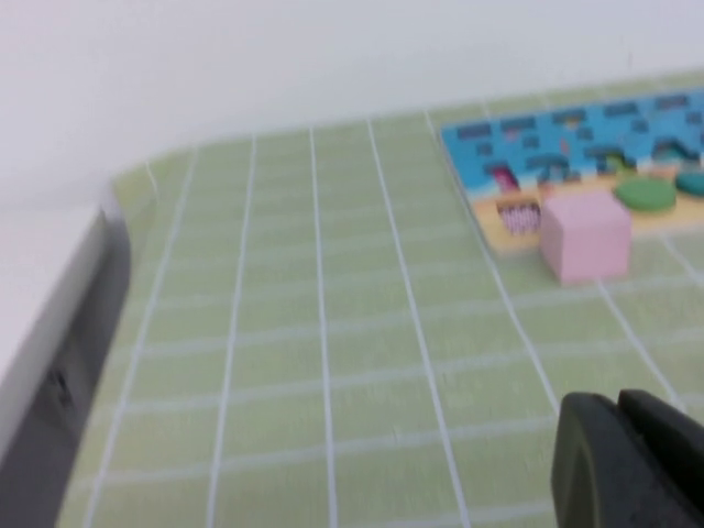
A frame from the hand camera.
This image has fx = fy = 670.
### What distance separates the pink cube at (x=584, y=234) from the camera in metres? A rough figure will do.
0.35 m

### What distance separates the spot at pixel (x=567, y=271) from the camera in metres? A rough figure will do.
0.36 m

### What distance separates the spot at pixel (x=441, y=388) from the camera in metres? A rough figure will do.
0.32 m

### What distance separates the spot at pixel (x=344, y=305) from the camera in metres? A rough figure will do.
0.38 m

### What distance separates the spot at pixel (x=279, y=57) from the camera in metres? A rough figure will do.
0.57 m

